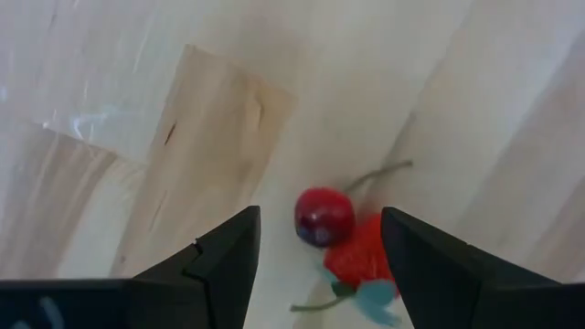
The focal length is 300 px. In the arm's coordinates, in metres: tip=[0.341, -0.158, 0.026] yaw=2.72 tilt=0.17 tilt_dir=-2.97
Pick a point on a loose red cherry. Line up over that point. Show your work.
Loose red cherry: at (324, 217)
Where the gripper would land: (320, 214)
Offset right in the picture ~ 0.001 m
Offset up in the picture ~ -0.001 m
Picture right, in the arm's axes = (cos(yaw), sin(yaw)) = (cos(2.72), sin(2.72)) = (-0.912, 0.409)
Picture up, in the arm's axes = (-sin(yaw), cos(yaw)) = (-0.409, -0.912)
Move = offset right * picture right + offset up * picture up = 0.001 * (-0.912, 0.409) + (-0.001) * (-0.409, -0.912) = (-0.001, 0.001) m
New position = tip + move = (0.341, -0.158) + (-0.001, 0.001) = (0.340, -0.157) m
Distance to move = sqrt((-0.001)**2 + 0.001**2) = 0.001 m
Lined up before moving (within 0.02 m)? 0.001 < 0.02, so yes
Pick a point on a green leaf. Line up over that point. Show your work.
Green leaf: at (342, 289)
Where the gripper would land: (320, 214)
Offset right in the picture ~ 0.009 m
Offset up in the picture ~ -0.033 m
Picture right, in the arm's axes = (cos(yaw), sin(yaw)) = (cos(2.72), sin(2.72)) = (-0.912, 0.409)
Picture up, in the arm's axes = (-sin(yaw), cos(yaw)) = (-0.409, -0.912)
Move = offset right * picture right + offset up * picture up = 0.009 * (-0.912, 0.409) + (-0.033) * (-0.409, -0.912) = (0.005, 0.034) m
New position = tip + move = (0.341, -0.158) + (0.005, 0.034) = (0.346, -0.124) m
Distance to move = sqrt(0.005**2 + 0.034**2) = 0.034 m
Lined up before moving (within 0.02 m)? 0.034 >= 0.02, so no
